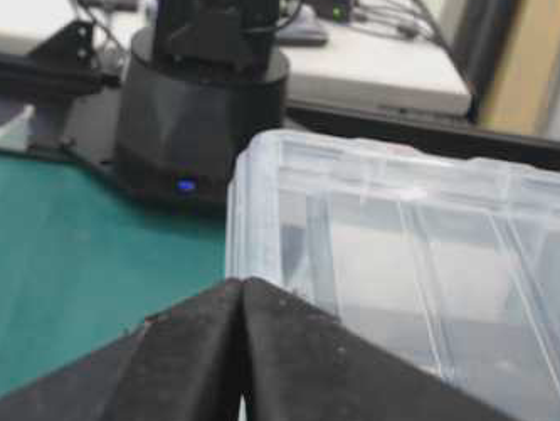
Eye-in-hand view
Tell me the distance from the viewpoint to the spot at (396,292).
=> 54.0 cm.
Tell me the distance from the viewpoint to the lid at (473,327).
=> 50.7 cm.
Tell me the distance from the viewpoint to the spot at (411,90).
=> 121.8 cm.
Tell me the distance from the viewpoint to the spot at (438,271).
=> 53.8 cm.
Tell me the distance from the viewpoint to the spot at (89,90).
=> 90.0 cm.
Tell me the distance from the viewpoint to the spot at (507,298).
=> 54.7 cm.
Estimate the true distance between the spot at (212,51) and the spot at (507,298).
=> 29.5 cm.
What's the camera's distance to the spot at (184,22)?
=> 74.0 cm.
